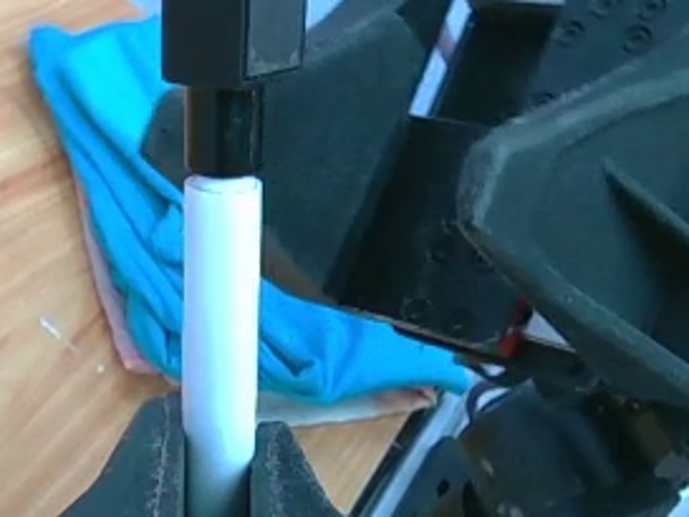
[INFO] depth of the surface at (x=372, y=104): 21.6 centimetres
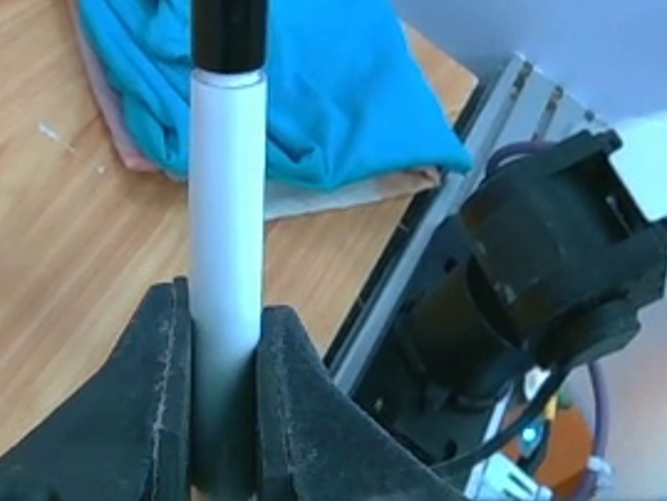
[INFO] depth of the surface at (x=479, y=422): 50.3 centimetres
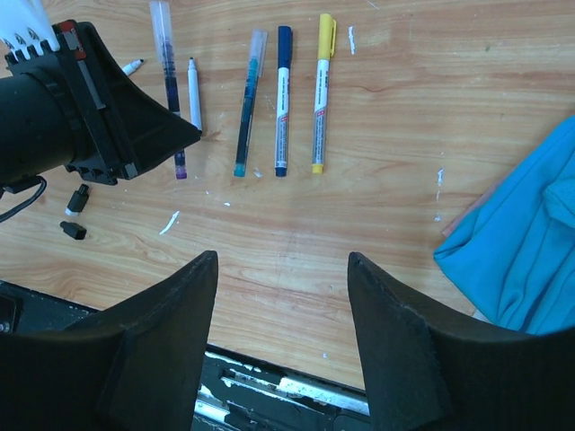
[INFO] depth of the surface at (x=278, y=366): 31.3 centimetres
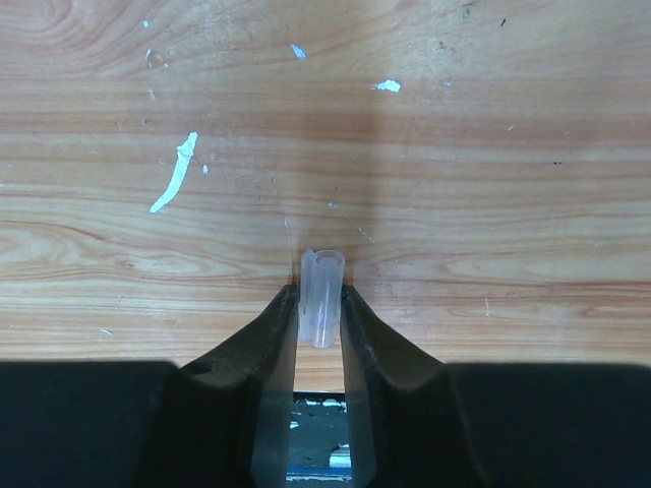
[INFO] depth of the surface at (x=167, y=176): 12.7 centimetres
